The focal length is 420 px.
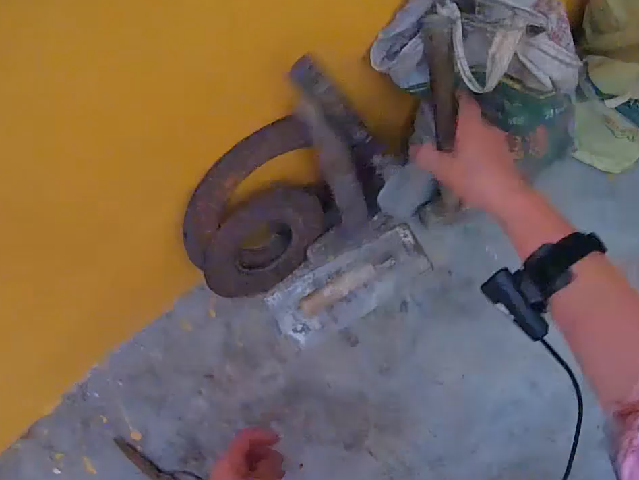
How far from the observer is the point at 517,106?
1.218 ft

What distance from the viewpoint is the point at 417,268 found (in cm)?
59.5

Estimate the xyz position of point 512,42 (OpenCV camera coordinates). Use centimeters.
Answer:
(15.2, -16.7, 28.6)

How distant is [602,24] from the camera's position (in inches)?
17.63

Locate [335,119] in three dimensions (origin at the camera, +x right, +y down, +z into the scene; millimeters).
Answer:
(12, -105, 352)

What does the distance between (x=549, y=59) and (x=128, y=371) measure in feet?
2.213

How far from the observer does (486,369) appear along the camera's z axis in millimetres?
545

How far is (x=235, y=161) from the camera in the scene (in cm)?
40.2

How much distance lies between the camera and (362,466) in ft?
1.730

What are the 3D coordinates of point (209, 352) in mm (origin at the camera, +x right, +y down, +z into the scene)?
(-161, 158, 570)

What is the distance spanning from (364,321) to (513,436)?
28.3cm

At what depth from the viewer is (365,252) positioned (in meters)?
0.603

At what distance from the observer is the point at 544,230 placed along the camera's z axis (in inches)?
12.02

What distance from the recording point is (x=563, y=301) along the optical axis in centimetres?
27.6
